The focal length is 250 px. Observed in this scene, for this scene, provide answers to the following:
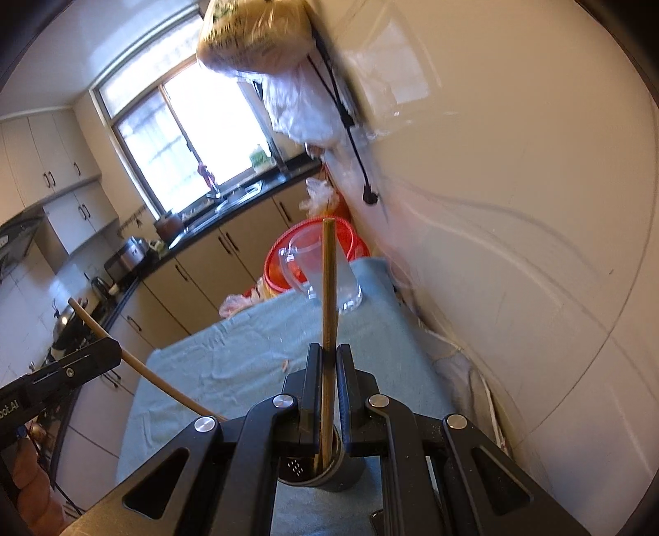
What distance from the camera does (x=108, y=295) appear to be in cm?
139.4

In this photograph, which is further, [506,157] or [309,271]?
[309,271]

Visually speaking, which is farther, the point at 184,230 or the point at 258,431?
the point at 184,230

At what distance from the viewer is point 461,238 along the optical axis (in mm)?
303

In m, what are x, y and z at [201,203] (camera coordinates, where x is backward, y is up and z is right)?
(-1.837, 0.674, -1.009)

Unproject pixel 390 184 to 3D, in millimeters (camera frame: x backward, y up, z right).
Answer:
(-476, 205, 136)

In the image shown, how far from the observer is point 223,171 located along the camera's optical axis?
175.3 cm

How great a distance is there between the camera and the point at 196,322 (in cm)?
171.8

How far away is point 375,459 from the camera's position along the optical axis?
9.70 inches

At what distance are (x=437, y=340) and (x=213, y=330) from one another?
0.551 meters

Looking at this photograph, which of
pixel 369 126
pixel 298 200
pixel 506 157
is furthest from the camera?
pixel 298 200

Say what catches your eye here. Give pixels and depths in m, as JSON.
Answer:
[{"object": "holder", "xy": [342, 478], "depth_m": 0.203}]

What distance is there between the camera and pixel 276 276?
87.5 cm

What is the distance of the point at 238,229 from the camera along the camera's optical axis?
55.41 inches

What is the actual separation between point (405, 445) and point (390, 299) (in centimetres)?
40.3

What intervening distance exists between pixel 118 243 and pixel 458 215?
8.286ft

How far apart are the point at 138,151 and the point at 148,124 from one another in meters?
0.252

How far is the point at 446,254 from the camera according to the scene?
0.379 m
